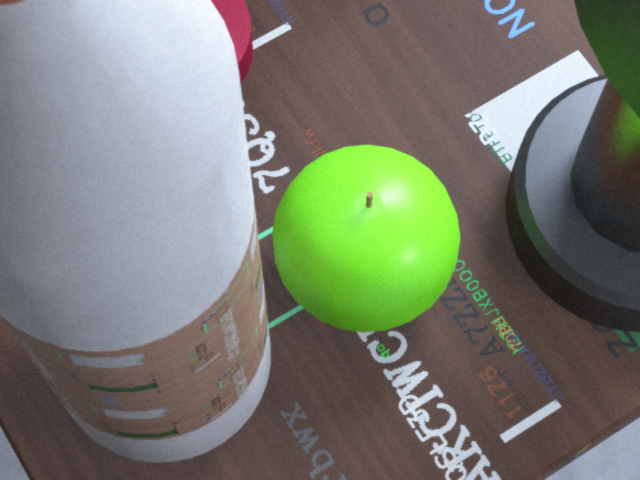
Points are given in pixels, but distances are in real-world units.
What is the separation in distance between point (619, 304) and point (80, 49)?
0.981ft

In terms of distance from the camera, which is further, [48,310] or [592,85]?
[592,85]

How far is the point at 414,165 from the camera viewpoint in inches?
19.94

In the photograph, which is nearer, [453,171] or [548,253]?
[548,253]

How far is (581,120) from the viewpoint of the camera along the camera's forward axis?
0.539 m

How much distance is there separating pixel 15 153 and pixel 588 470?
1.037 m

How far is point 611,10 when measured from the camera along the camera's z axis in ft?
1.275

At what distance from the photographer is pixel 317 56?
0.589 meters

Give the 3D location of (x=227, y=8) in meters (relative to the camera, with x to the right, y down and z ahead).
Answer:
(-0.041, -0.102, 0.577)

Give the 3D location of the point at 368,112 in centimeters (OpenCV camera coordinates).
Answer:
(2.1, -5.6, 57.9)

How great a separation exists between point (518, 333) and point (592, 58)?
5.34 inches

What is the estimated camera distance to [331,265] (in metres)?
0.488

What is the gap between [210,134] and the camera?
12.23 inches

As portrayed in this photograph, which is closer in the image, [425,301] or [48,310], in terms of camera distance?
[48,310]

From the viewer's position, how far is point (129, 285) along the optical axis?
1.095 ft

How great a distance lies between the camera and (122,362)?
1.278 feet

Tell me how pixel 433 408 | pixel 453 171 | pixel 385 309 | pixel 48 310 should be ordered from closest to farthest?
1. pixel 48 310
2. pixel 385 309
3. pixel 433 408
4. pixel 453 171

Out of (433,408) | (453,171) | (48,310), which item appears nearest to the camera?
(48,310)

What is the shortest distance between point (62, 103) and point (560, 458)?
31.0 cm

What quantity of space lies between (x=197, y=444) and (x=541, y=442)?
0.137 m

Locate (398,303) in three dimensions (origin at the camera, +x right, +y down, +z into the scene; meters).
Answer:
(0.030, 0.024, 0.495)

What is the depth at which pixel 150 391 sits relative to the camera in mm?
424

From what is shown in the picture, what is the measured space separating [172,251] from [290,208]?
17.6 cm
